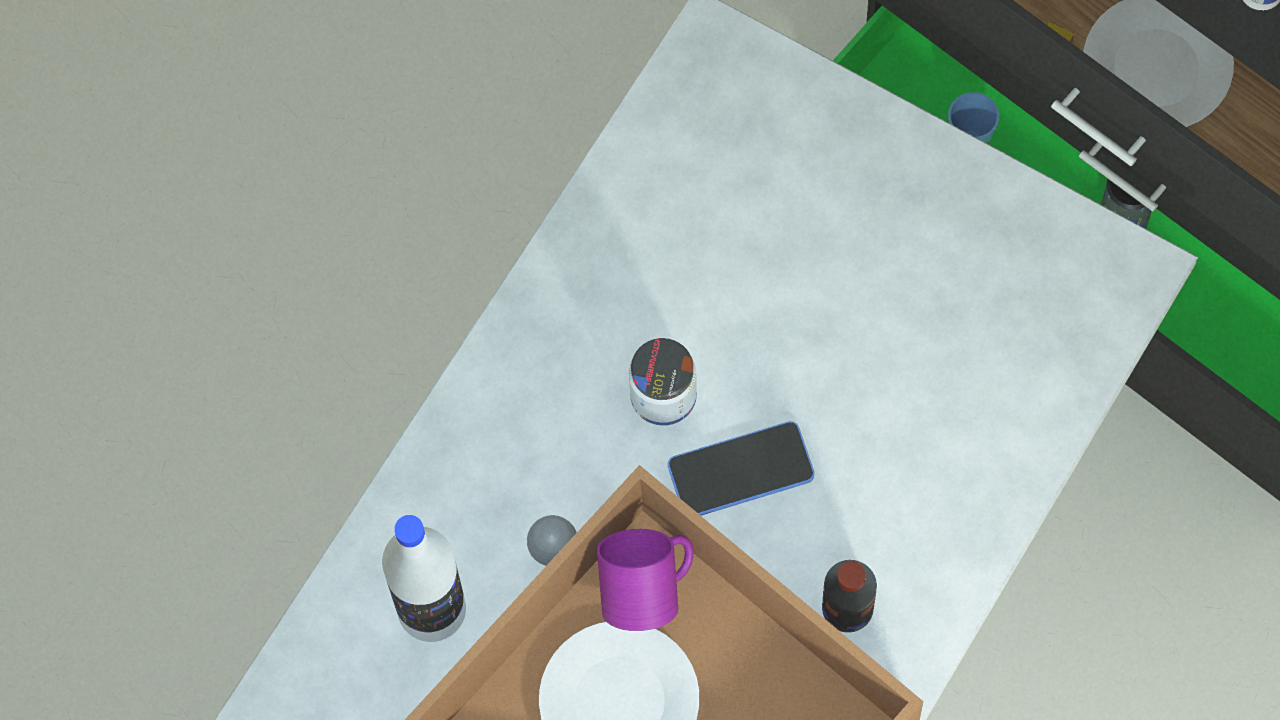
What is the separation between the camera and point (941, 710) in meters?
4.682

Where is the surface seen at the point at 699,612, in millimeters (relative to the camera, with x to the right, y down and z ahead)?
(65, 278, 3929)

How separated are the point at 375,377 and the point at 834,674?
3.798ft

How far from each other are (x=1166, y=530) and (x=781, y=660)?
1.015m

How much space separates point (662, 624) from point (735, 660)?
99 mm

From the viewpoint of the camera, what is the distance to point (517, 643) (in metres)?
3.908

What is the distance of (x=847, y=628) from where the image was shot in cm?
390.5

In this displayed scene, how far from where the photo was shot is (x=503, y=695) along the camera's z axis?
3.903 m

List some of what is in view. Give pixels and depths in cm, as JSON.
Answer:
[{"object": "mug", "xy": [640, 578], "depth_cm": 383.4}, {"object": "bottle", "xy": [423, 581], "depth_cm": 373.7}]

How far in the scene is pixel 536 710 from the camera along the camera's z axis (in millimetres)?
3896

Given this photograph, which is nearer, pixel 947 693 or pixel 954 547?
pixel 954 547

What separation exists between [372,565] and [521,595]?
0.221 metres

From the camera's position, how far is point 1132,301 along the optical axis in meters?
4.044

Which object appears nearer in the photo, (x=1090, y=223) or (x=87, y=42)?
(x=1090, y=223)

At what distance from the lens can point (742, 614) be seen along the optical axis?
3927mm

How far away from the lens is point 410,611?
3820 mm

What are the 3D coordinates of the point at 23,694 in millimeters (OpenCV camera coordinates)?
(-814, 442, 4718)
